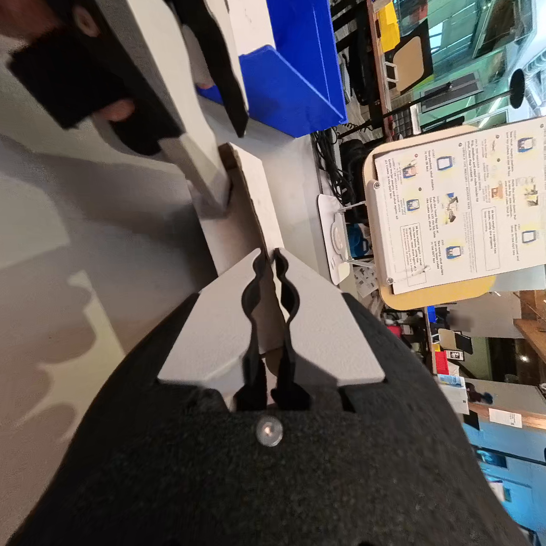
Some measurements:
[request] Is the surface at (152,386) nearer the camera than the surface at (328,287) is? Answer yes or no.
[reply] Yes
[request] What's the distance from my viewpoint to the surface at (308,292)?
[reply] Approximately 96 mm.
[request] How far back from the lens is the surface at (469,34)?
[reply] 4438 mm.
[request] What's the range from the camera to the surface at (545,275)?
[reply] Its depth is about 4769 mm.
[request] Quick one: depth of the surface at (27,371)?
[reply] Maybe 134 mm.
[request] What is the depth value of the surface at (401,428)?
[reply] It's about 53 mm away.
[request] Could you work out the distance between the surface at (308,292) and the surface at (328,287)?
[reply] It's about 10 mm.
